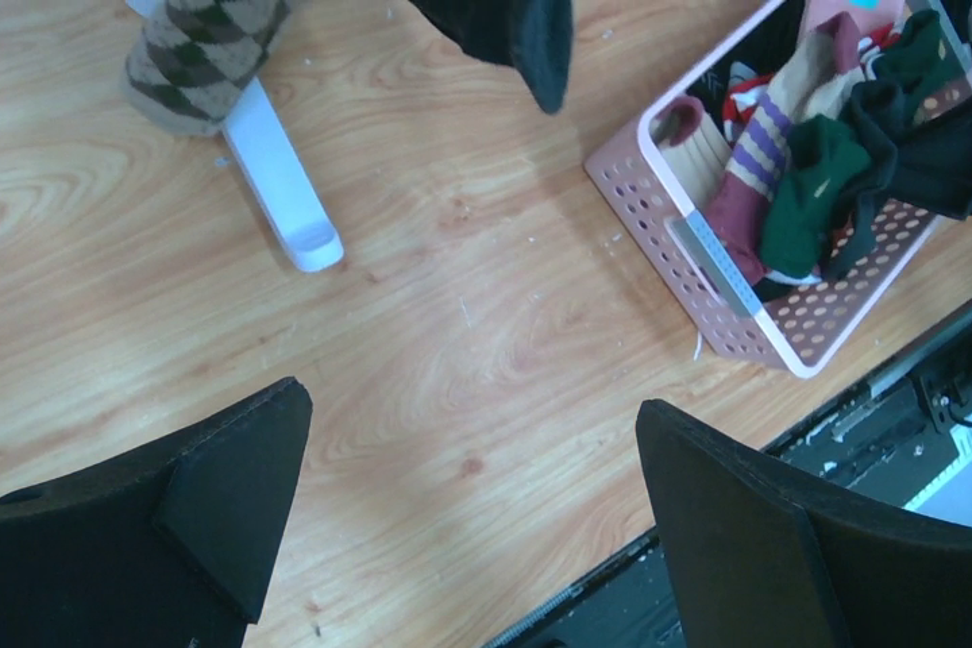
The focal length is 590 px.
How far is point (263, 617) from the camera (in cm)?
34.8
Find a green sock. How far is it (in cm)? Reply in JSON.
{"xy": [828, 154], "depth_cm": 36.6}
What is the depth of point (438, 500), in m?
0.385
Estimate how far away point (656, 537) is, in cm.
44.7
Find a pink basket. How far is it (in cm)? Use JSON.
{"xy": [760, 327], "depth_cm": 37.4}
